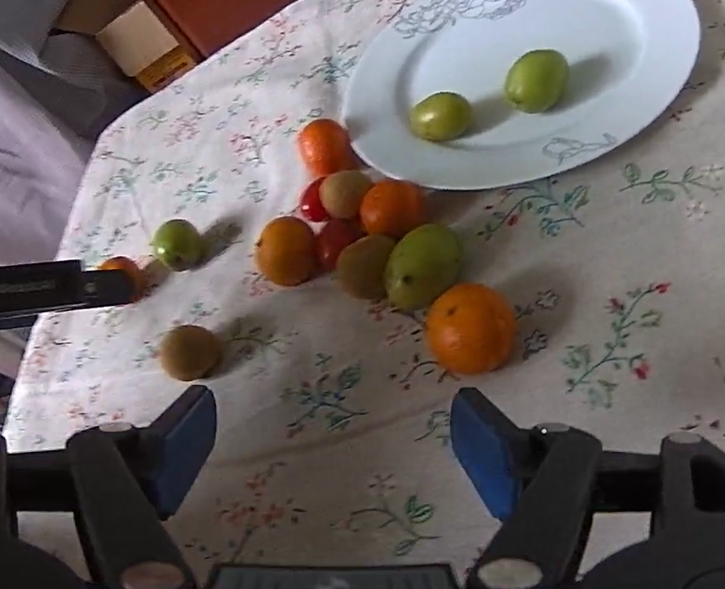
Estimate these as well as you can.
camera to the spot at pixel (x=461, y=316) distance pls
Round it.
That's 21 centimetres.
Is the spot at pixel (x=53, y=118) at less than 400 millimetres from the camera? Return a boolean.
False
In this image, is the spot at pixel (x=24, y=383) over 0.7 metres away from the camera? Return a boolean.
False
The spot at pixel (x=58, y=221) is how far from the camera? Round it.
I'd say 70 centimetres.
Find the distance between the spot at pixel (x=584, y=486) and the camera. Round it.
Depth: 8 centimetres.
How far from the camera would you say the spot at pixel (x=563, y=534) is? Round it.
7 centimetres.
